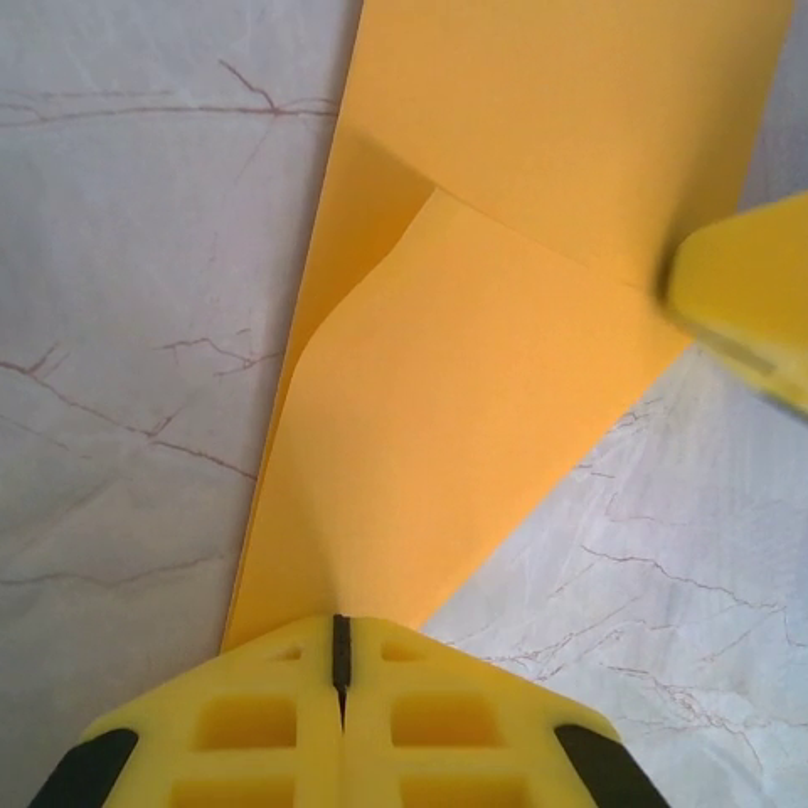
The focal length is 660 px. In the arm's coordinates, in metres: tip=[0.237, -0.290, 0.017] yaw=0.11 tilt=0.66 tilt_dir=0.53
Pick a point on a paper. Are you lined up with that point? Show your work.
Paper: at (532, 150)
Spot straight below the gripper: (331, 647)
Gap right in the image ~ 0.035 m
Gap up in the image ~ 0.071 m
Image right, in the arm's axes = (cos(yaw), sin(yaw)) = (cos(0.11), sin(0.11)) = (0.994, 0.110)
Image up, in the arm's axes = (-sin(yaw), cos(yaw)) = (-0.110, 0.994)
Move = gap right * image right + gap up * image up = 0.035 * (0.994, 0.110) + 0.071 * (-0.110, 0.994) = (0.027, 0.074) m
Goal = tip + move = (0.237, -0.290) + (0.027, 0.074) = (0.264, -0.216) m
Distance to move = sqrt(0.027**2 + 0.074**2) = 0.079 m
Lined up (within 0.02 m)? 0.079 >= 0.02, so no
